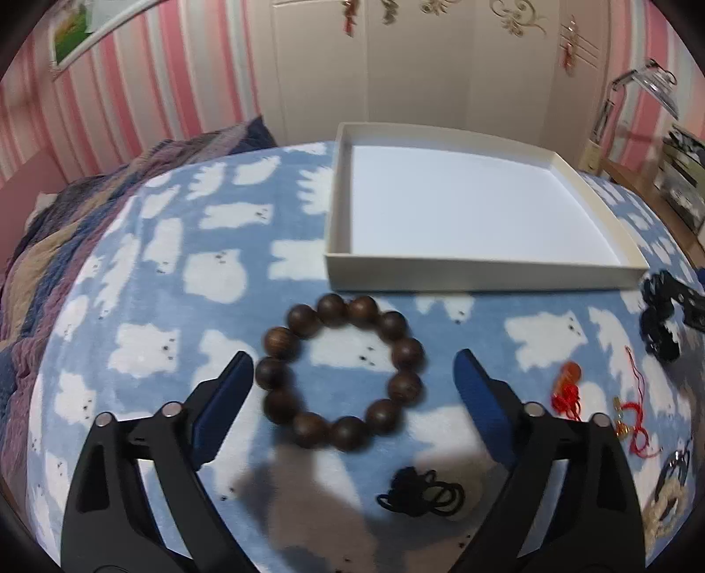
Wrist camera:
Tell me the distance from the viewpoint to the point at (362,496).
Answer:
10.1 cm
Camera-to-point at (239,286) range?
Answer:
18.2 cm
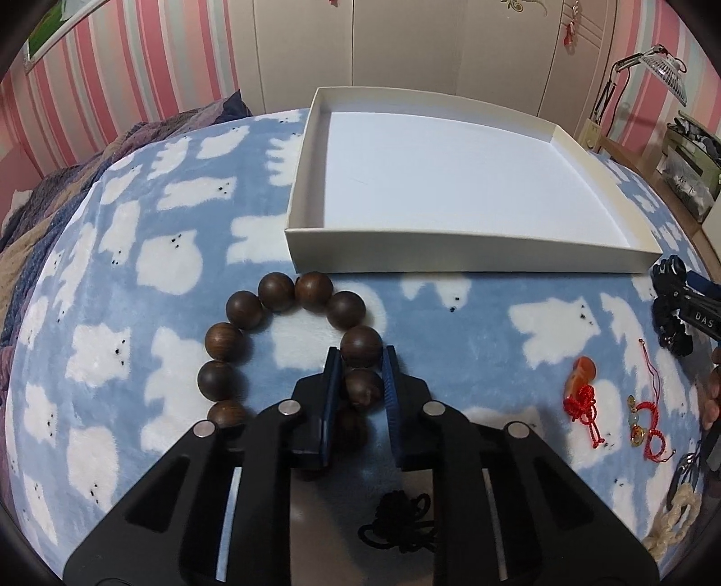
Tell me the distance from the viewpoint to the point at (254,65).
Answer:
65.8 cm
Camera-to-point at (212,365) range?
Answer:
10.5 cm
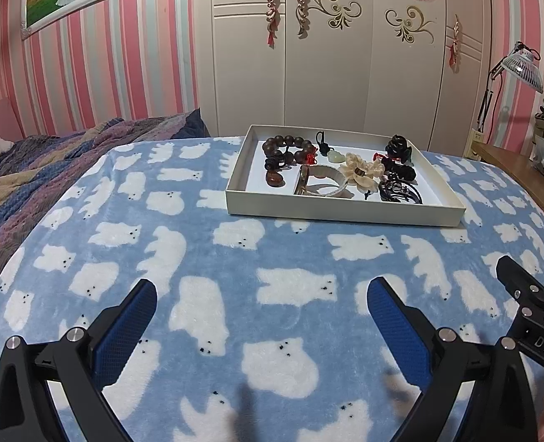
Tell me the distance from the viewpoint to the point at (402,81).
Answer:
97.2 cm
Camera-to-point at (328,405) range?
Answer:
14.7 cm
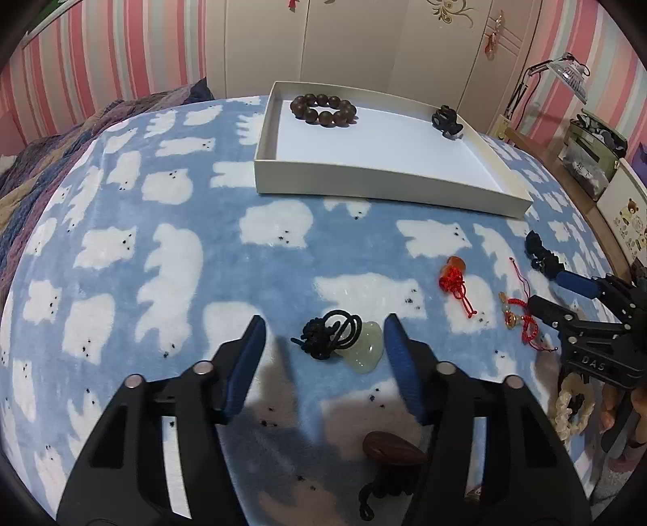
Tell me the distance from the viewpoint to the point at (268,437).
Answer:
10.6 cm
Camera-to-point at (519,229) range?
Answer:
24.3 cm
